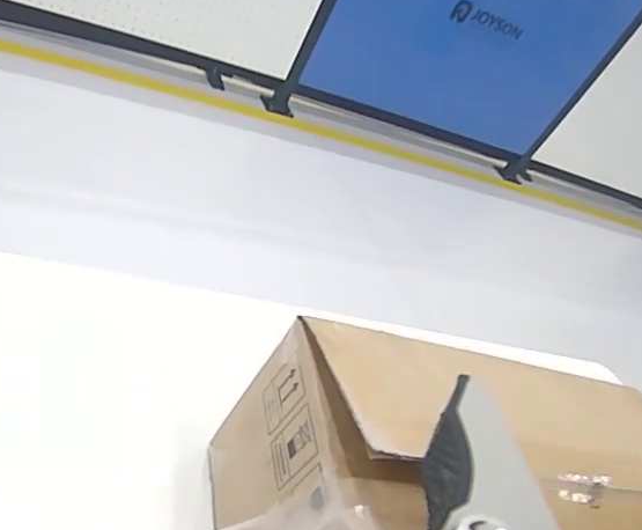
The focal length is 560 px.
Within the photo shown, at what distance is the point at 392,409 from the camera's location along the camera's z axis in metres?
0.299

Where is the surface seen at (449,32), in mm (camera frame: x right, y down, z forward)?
(551, -1030, 2871)

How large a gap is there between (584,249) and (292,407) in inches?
124.38

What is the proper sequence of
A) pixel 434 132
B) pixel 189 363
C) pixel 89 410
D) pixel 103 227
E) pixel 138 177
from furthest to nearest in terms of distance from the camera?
pixel 434 132 → pixel 138 177 → pixel 103 227 → pixel 189 363 → pixel 89 410

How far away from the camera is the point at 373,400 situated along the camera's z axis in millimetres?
297

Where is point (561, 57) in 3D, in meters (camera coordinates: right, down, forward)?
(1.141, -0.995, 3.191)

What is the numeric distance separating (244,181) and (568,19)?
1.862 m

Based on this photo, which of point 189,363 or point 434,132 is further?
point 434,132

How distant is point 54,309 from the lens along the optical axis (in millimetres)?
460

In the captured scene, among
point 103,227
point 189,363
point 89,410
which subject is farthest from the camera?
point 103,227

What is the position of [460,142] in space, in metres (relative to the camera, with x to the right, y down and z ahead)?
(0.717, -0.632, 3.347)

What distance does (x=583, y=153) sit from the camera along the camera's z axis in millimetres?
3667

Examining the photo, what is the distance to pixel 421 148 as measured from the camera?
3.201 m

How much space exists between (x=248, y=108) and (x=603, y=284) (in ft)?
6.088

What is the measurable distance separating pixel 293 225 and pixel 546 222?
66.46 inches

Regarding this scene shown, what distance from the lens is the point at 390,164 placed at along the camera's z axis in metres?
2.857

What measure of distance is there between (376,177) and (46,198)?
1.534m

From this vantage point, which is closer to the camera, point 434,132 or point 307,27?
point 307,27

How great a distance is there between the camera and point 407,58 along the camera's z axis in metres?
2.876

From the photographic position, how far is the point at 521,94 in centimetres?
326.1

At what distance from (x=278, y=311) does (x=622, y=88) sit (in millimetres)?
3380

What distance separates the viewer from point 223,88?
2.640m

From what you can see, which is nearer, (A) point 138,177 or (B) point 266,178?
(A) point 138,177
